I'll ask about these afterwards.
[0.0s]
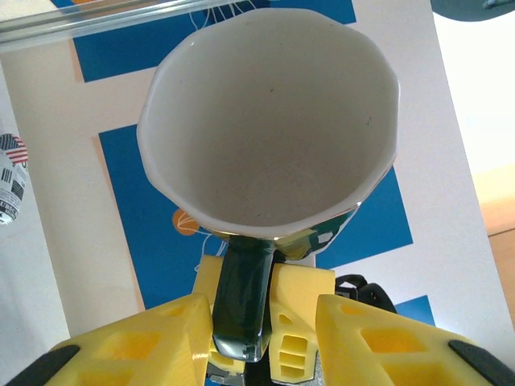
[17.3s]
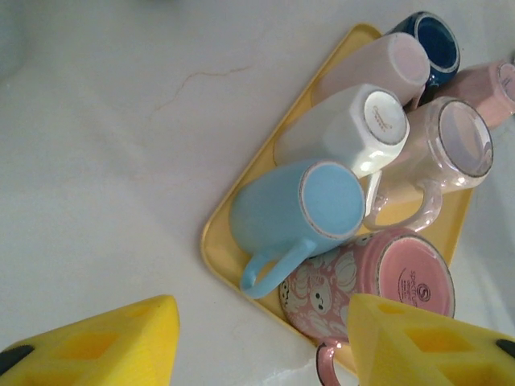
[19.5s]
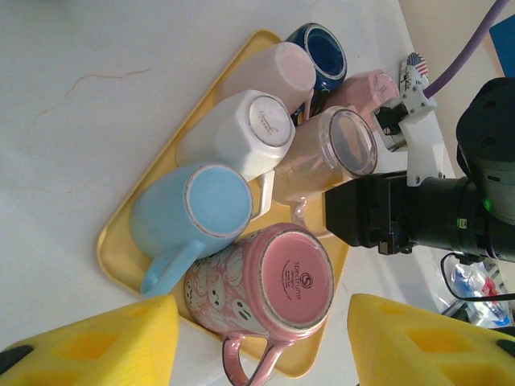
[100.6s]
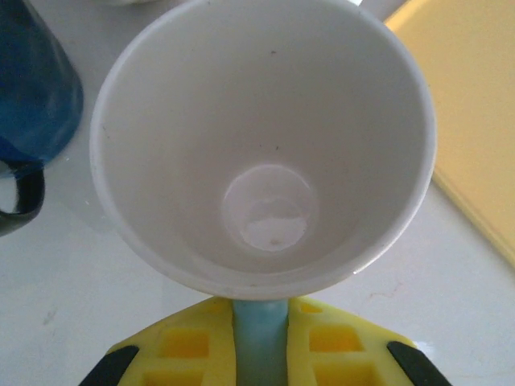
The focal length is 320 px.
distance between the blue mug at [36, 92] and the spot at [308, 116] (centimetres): 10.5
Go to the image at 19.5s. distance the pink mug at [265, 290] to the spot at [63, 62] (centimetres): 27.5
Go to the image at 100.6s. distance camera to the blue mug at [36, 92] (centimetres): 12.1
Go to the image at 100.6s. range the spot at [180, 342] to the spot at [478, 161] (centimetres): 21.8
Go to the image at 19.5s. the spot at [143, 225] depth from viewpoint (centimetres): 26.6
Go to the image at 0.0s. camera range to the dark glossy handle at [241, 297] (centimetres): 10.0
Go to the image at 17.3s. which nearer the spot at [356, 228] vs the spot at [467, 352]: spot at [467, 352]
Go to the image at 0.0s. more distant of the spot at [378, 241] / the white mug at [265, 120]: spot at [378, 241]
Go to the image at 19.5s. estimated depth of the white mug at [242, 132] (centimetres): 25.4
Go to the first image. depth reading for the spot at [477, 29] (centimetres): 178.4
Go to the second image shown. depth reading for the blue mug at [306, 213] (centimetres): 20.9
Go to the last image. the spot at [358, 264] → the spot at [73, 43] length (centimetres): 19.5
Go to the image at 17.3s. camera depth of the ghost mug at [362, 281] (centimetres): 20.3
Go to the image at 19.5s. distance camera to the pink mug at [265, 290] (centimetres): 21.7
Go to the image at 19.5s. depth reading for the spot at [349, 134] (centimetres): 31.8
